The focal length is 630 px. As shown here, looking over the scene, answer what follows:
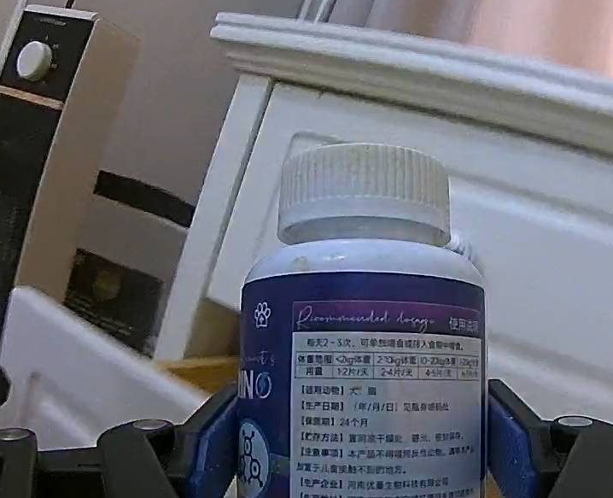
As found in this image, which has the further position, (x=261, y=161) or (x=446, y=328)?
(x=261, y=161)

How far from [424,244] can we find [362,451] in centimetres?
3.7

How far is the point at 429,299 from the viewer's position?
0.104m

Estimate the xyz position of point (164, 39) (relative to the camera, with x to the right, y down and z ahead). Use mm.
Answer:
(-218, -311, 889)

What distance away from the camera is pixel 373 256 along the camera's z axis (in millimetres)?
104

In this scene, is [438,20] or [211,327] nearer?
[211,327]

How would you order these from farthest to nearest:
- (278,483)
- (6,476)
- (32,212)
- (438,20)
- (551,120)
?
1. (438,20)
2. (32,212)
3. (551,120)
4. (278,483)
5. (6,476)

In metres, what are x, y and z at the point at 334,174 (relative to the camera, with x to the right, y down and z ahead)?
(0.005, -0.013, 0.114)

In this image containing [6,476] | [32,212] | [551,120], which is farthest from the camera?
[32,212]

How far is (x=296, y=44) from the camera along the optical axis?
48.3 centimetres

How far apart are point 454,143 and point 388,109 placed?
60 mm

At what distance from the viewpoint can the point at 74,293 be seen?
0.733 metres

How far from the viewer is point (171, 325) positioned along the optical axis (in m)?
0.546

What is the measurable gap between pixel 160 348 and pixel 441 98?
1.053 ft

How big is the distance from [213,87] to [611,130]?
75.0 cm

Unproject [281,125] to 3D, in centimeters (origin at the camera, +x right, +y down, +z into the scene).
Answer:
(-2.2, -10.3, 51.6)

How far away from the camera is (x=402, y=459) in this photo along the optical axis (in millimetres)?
98

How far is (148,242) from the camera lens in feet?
2.505

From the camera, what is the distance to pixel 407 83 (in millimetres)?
446

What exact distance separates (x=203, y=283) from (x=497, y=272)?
24.9cm

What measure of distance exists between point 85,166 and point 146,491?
58.5 centimetres

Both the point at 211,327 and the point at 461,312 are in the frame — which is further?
the point at 211,327

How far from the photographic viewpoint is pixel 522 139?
0.419 metres
